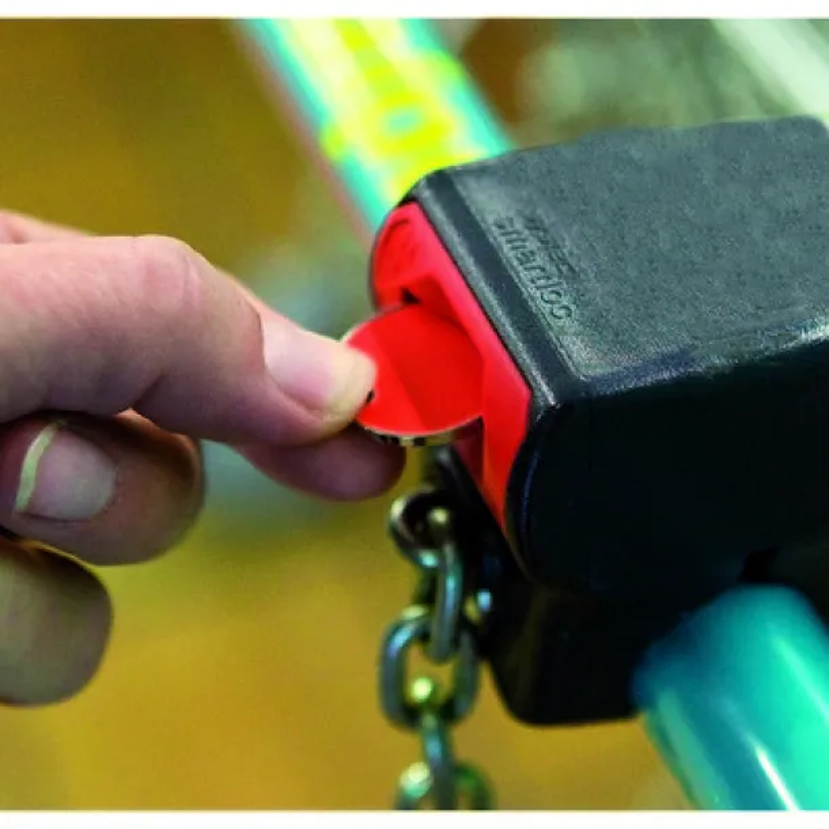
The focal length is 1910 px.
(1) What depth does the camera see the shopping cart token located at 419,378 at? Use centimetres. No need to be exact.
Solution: 29 cm
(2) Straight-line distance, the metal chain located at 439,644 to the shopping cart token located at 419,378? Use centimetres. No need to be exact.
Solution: 4 cm
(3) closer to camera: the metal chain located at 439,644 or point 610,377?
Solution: point 610,377
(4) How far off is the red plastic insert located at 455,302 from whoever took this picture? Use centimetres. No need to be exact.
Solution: 27 cm
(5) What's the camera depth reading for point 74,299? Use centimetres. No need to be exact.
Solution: 28 cm
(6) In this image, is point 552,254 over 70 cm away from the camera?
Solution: no
